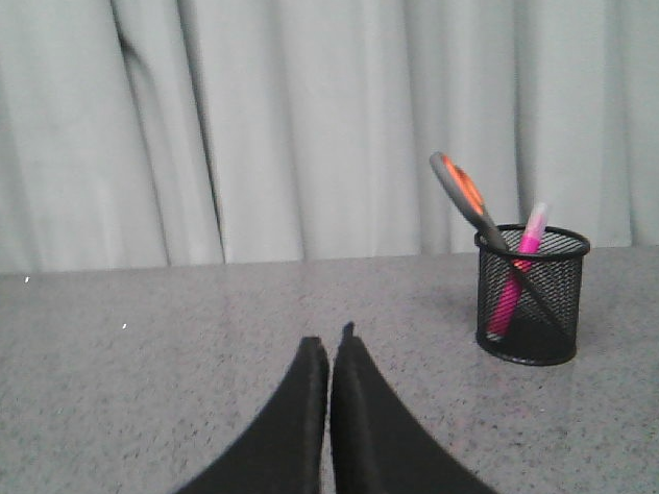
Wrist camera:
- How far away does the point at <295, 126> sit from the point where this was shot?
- Approx. 65.0 cm.
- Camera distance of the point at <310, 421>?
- Approx. 7.9 cm.
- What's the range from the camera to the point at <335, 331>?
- Approx. 48.4 cm.
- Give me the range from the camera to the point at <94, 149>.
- Approx. 60.6 cm.
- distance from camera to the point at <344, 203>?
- Approx. 67.8 cm.
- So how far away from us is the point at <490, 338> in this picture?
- Approx. 44.0 cm.
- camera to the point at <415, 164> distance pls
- Approx. 64.9 cm.
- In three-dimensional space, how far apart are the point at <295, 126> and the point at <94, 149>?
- Approx. 24.0 cm.
